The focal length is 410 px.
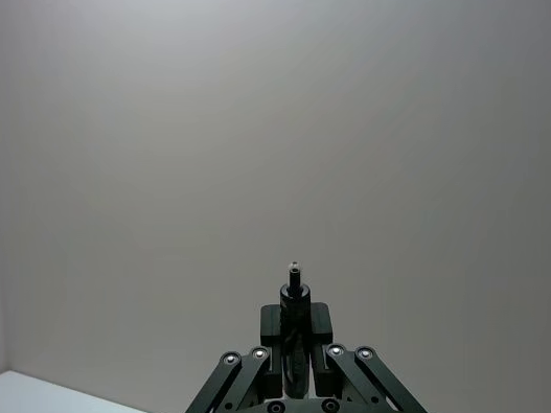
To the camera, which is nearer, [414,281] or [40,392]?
[414,281]

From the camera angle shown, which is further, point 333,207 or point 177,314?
point 177,314

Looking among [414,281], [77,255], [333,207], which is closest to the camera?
[414,281]

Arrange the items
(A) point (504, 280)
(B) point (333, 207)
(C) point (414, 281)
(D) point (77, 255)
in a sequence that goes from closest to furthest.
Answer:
(A) point (504, 280) < (C) point (414, 281) < (B) point (333, 207) < (D) point (77, 255)

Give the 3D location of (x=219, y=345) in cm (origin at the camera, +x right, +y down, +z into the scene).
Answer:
(-8.3, 20.6, 61.8)

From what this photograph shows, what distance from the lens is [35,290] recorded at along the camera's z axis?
2.638 feet

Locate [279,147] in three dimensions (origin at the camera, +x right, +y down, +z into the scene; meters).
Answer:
(0.006, -0.077, 0.540)

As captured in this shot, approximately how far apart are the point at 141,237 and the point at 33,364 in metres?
0.407

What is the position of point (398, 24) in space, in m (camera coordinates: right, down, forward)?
(0.140, -0.207, 0.456)

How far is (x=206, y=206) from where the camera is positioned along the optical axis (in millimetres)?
603

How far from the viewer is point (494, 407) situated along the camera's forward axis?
0.454m

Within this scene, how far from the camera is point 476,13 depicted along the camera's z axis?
16.51 inches

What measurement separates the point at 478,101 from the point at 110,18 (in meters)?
0.556

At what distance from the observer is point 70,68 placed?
0.695m

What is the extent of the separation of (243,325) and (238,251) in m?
0.108

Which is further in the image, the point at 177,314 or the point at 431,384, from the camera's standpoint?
the point at 177,314

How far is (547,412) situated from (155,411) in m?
0.563

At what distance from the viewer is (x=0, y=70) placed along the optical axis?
30.85 inches

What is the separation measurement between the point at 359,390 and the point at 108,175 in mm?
646

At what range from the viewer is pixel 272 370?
0.452ft

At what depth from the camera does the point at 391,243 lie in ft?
1.597

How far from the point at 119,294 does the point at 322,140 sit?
17.18 inches

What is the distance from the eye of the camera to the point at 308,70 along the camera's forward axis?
0.511 metres
